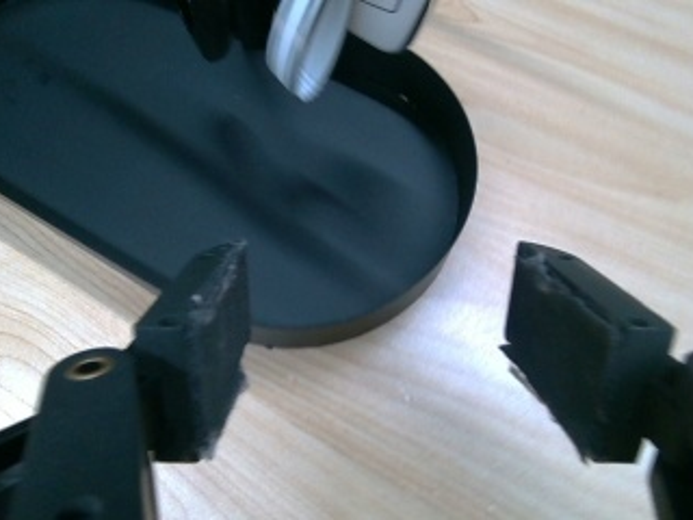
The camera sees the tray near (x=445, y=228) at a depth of 21 centimetres.
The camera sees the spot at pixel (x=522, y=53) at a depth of 26 centimetres.
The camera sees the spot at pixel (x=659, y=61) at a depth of 26 centimetres.
